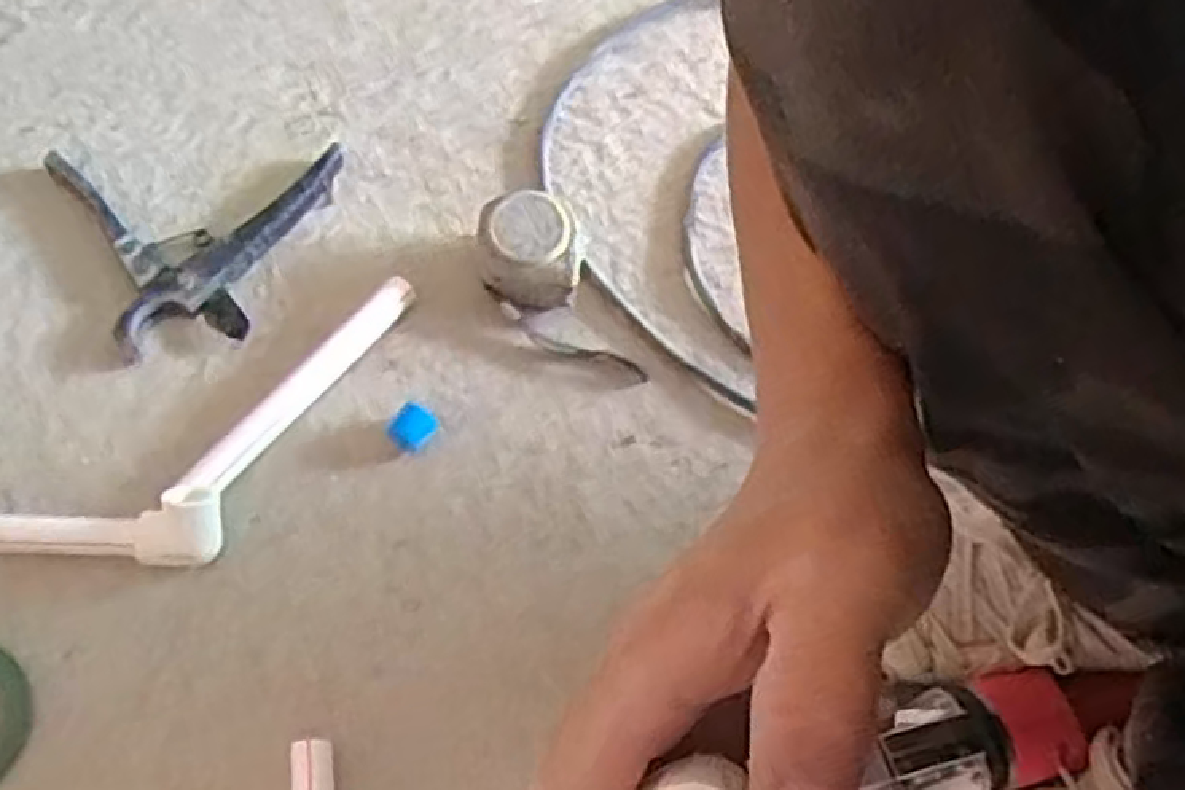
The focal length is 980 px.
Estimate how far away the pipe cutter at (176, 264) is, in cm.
61.3
